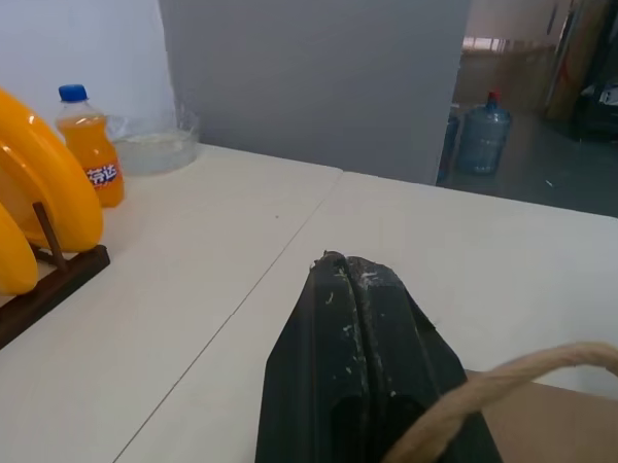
which farther pixel column 238, row 317 or pixel column 139, row 185 - Pixel column 139, row 185
nearer the camera, pixel column 285, row 206 or pixel column 3, row 320 - Pixel column 3, row 320
pixel column 0, row 101/pixel column 310, row 232 closer to camera - Pixel column 0, row 101
distance camera to pixel column 218, row 314 - 39.8 cm
straight-line distance pixel column 285, row 206 to pixel column 218, row 314 - 22.5 cm
